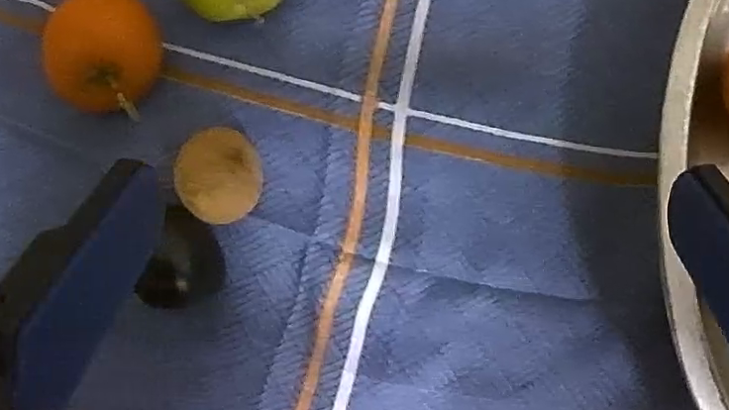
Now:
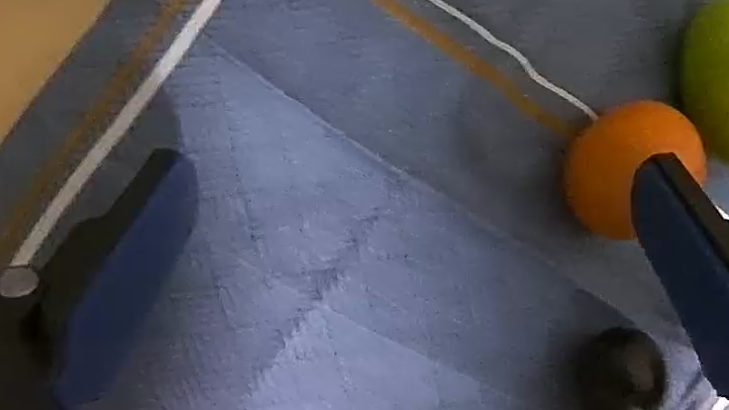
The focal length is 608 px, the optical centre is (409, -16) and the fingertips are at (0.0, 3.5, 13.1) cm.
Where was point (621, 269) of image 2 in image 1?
[136, 139]
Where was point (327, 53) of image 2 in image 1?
out of view
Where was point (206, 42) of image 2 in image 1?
out of view
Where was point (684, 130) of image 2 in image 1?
[121, 0]
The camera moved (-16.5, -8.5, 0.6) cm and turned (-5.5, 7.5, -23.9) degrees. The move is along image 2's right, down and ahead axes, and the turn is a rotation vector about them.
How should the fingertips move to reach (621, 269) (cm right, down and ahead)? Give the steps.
In image 1: (136, 139)
Lens distortion: too large to triangulate
Estimated depth ≈ 14.7 cm
Right of the camera ≈ 5.8 cm
Down from the camera ≈ 7.8 cm
From the fingertips = (right, down, depth) − fingertips = (5.8, 7.8, 14.7) − (0.0, 3.5, 13.1) = (5.8, 4.3, 1.6) cm
If I closed now, would that point be between the fingertips? no
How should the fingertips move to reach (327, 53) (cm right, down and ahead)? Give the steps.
In image 1: out of view, so can't triangulate
Estimated depth ≈ 14.0 cm
Right of the camera = (x − centre x) × depth ÷ focal length = (327 − 409) × 14.0 ÷ 608 = -1.9 cm
Down from the camera = (y − centre y) × depth ÷ focal length = (53 − (-16)) × 14.0 ÷ 608 = 1.6 cm
From the fingertips = (right, down, depth) − fingertips = (-1.9, 1.6, 14.0) − (0.0, 3.5, 13.1) = (-1.9, -1.9, 0.9) cm
If I closed now, would that point be between the fingertips? maybe
